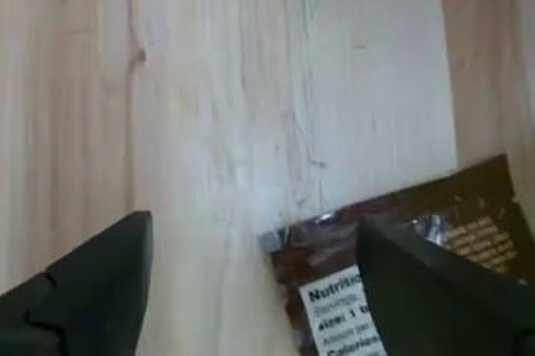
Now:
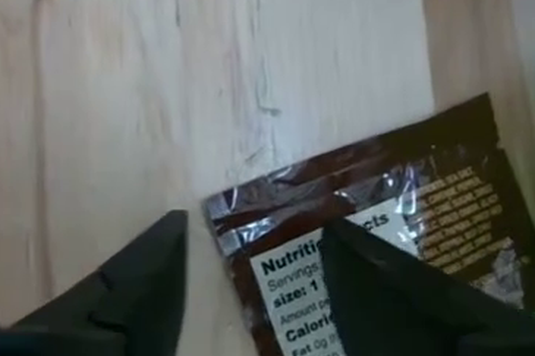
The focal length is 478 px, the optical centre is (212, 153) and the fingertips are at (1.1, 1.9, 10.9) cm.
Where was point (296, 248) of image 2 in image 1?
[338, 281]
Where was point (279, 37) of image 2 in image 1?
[327, 102]
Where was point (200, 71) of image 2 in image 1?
[261, 128]
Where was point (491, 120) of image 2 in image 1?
[508, 177]
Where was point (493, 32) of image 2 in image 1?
[510, 103]
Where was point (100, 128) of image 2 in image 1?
[178, 173]
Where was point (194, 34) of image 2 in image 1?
[256, 97]
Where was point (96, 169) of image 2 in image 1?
[174, 206]
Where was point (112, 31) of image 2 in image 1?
[190, 93]
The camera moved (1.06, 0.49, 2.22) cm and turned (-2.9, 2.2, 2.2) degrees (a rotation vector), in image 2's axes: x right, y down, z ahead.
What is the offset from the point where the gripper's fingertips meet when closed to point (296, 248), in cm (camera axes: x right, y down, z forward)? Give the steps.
Match in image 1: (338, 281)
Lens distortion: small
Without the rotation = (338, 281) rotated by (2.9, -2.2, -2.2) degrees = (321, 250)
Shift in x = 321 - 296 = 25 px
Pixels from centre = 321 - 212 = 109 px
Depth = (focal length * move right - pixels from centre * move ahead) / shift = (478 * 1.06 - 109 * 2.22) / 25 = (506.68 - 241.98) / 25 = 264.7 / 25 = 10.6 cm
Right of the camera = (x - centre x) * depth / focal length = (296 - 212) * 10.6 / 478 = 1.9 cm
Down from the camera = (y - centre y) * depth / focal length = (248 - 153) * 10.6 / 478 = 2.1 cm
Offset = (right, down, depth) - fingertips = (1.9, 2.1, 10.6) - (1.1, 1.9, 10.9) = (0.8, 0.2, -0.3) cm
If I closed now, would that point be between the fingertips? yes
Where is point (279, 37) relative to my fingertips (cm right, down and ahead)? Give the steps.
Match in image 1: (327, 102)
Lens distortion: small
Without the rotation = (327, 102) rotated by (2.9, -2.2, -2.2) degrees = (306, 74)
Shift in y = 74 - 37 = 37 px
Pixels from centre = 74 - 153 = -79 px
Depth = (focal length * move down - pixels from centre * move ahead) / shift = (478 * 0.49 - (-79) * 2.22) / 37 = (234.22 - (-175.38)) / 37 = 409.6 / 37 = 11.1 cm
Right of the camera = (x - centre x) * depth / focal length = (279 - 212) * 11.1 / 478 = 1.6 cm
Down from the camera = (y - centre y) * depth / focal length = (37 - 153) * 11.1 / 478 = -2.7 cm
Offset = (right, down, depth) - fingertips = (1.6, -2.7, 11.1) - (1.1, 1.9, 10.9) = (0.5, -4.6, 0.2) cm
If I closed now, would that point be between the fingertips? no
